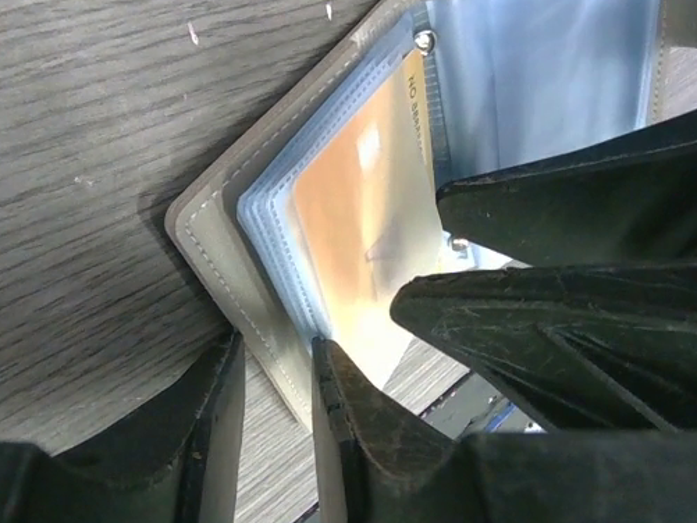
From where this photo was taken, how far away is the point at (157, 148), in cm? 11.0cm
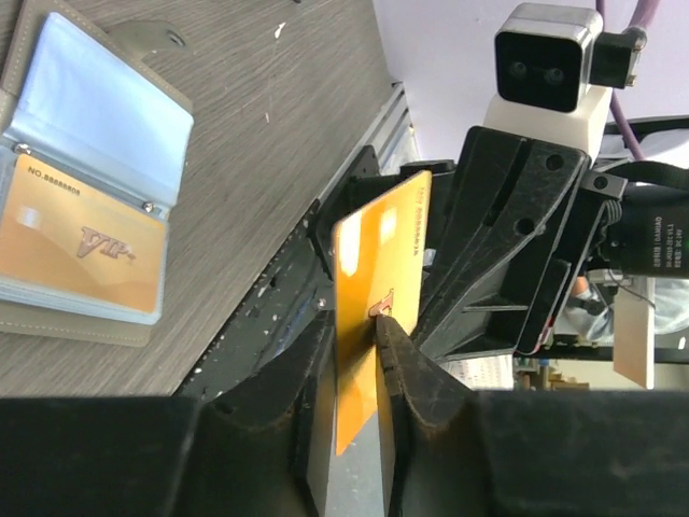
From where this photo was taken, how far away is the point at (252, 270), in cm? 37.2cm
